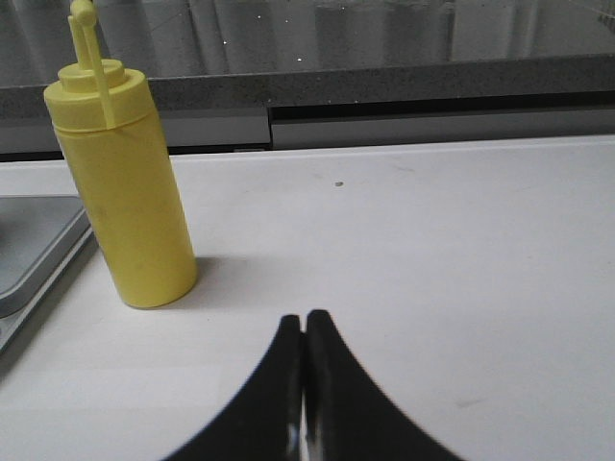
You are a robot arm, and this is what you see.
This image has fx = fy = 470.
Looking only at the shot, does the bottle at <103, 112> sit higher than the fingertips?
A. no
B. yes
B. yes
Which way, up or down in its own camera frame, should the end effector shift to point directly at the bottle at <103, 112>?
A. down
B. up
B. up
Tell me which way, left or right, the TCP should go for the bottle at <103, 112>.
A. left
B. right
A. left
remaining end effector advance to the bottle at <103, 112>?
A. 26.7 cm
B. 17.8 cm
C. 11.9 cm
B. 17.8 cm
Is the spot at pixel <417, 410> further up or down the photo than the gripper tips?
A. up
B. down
B. down
